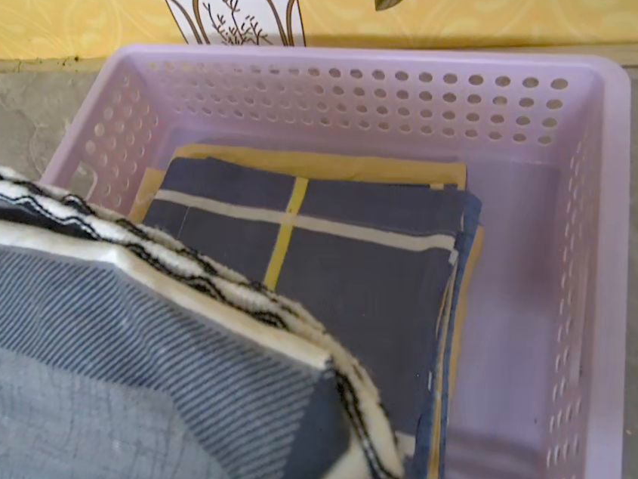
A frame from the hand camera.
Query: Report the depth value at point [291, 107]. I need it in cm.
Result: 36.8 cm
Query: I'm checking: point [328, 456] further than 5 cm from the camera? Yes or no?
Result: Yes
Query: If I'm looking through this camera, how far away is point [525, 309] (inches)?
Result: 12.6 in
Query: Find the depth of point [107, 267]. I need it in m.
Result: 0.096 m
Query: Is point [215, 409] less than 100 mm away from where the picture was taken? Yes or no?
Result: Yes
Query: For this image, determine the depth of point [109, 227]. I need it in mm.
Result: 104 mm
